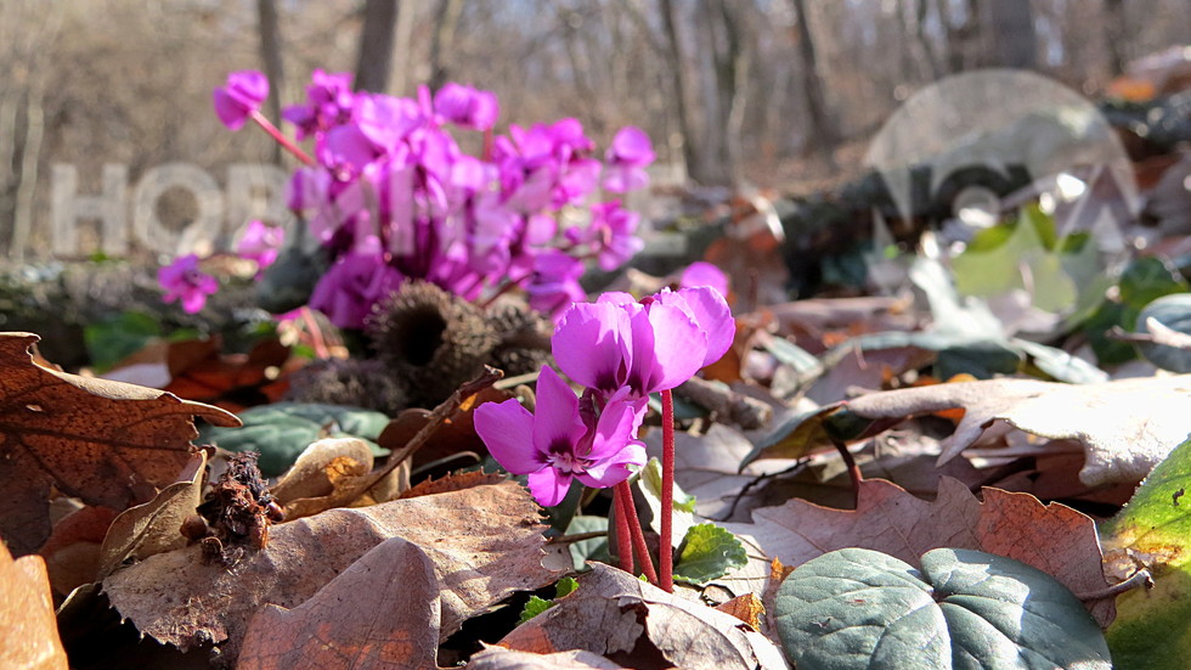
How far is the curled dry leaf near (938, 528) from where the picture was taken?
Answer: About 27.5 cm
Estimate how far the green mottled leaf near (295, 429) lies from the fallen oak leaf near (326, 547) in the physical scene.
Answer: About 9.1 cm
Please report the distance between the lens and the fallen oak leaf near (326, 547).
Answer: About 25.8 cm
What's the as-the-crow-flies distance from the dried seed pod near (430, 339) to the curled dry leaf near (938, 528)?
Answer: About 17.1 cm
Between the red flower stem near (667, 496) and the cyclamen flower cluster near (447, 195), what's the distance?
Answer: About 20.2 cm
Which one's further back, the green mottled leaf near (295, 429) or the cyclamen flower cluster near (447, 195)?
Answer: The cyclamen flower cluster
